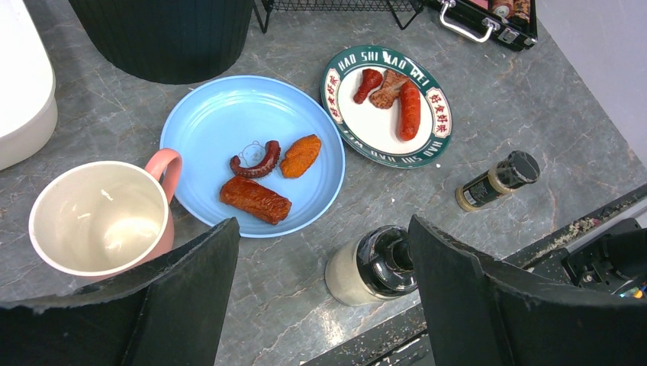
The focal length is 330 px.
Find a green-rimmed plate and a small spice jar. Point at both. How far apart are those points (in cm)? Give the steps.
Green-rimmed plate: at (365, 122), depth: about 45.0 cm
Small spice jar: at (513, 173), depth: about 36.6 cm
Offset across the image: about 17.2 cm
Depth offset = 45.0 - 36.6 = 8.4 cm
Straight-line distance = sqrt(offset across the image^2 + depth offset^2) = sqrt(17.2^2 + 8.4^2) = 19.1 cm
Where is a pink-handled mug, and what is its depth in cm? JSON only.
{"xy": [101, 230], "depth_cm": 28.7}
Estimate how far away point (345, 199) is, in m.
0.40
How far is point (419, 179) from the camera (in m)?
0.45
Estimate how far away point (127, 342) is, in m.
0.07
